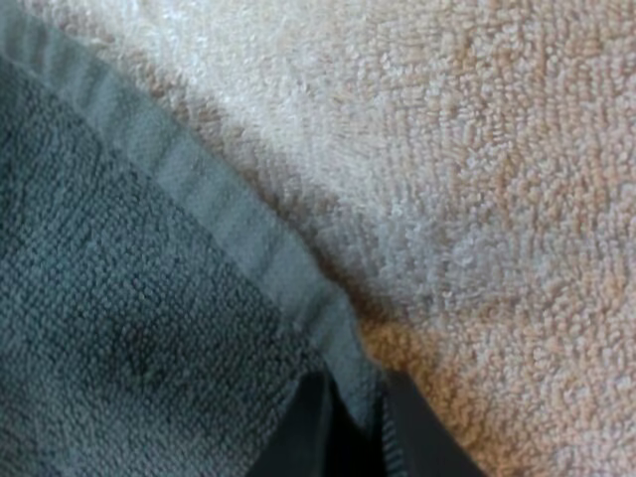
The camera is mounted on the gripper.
the spot at pixel [341, 237] depth (from camera) (cm)	13.9
camera range to the spot at pixel [80, 265] (cm)	13.6
measured depth of the spot at pixel [162, 41] (cm)	13.9
straight-line distance the spot at pixel [227, 386] to the spot at pixel [80, 265] (cm)	4.2
depth at the spot at pixel [73, 214] (cm)	13.7
the spot at pixel [432, 142] → the spot at pixel [162, 41] length (cm)	6.6
